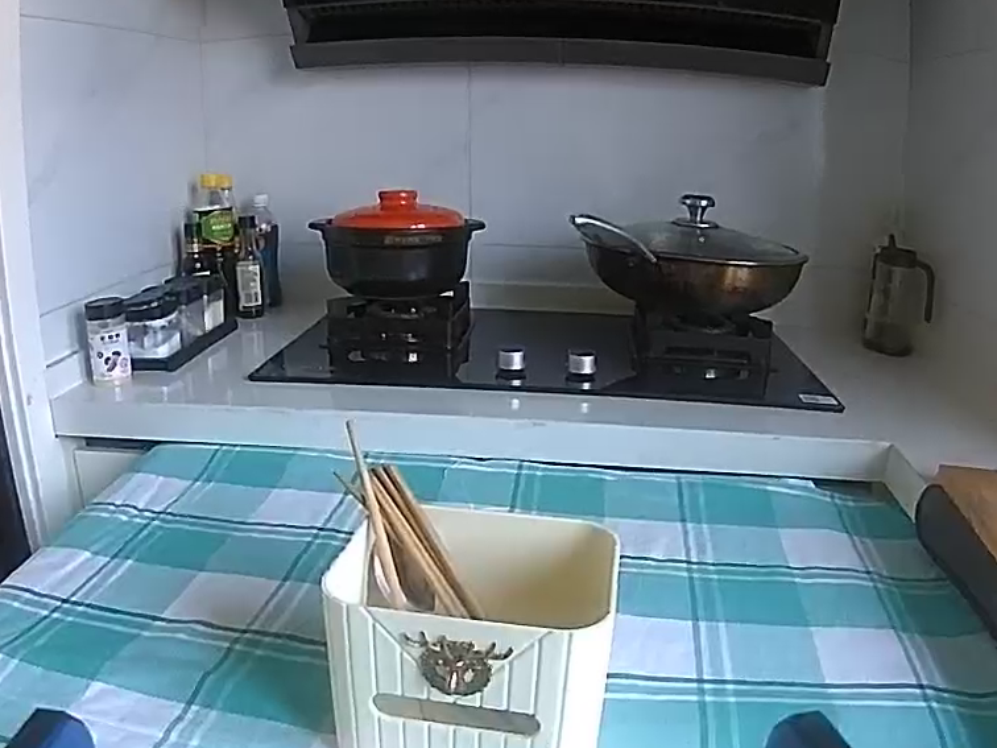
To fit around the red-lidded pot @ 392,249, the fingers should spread 0.202 m.
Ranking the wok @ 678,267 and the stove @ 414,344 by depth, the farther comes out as the stove.
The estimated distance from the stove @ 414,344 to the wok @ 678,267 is 0.376 m.
